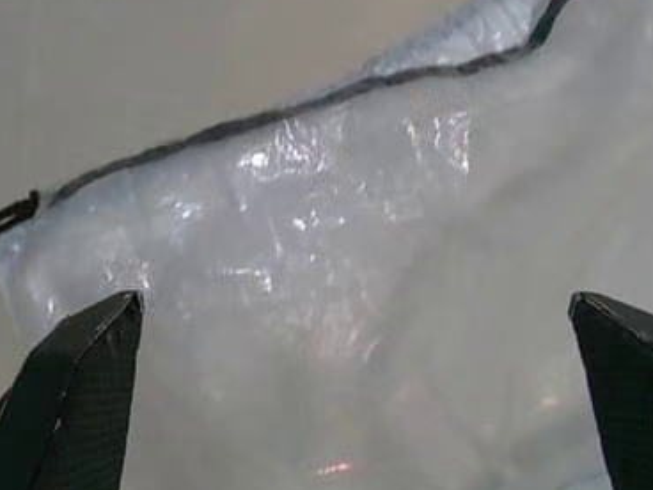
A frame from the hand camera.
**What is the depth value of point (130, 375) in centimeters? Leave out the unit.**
10.2

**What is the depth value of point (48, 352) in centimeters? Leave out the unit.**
8.5

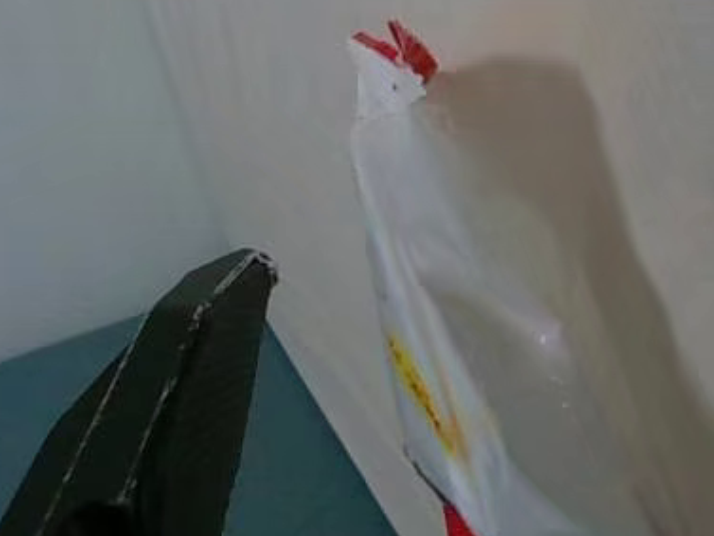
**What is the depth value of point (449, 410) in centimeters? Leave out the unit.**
13.8

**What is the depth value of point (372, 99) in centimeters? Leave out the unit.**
12.8

